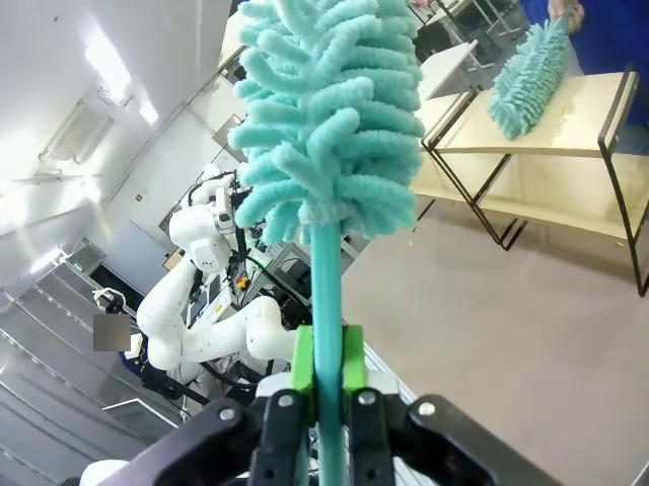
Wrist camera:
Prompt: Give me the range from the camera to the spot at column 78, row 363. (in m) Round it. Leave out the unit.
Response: 3.2

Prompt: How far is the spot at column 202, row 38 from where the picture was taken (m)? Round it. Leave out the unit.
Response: 3.6

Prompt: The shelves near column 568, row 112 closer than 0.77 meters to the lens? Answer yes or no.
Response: Yes

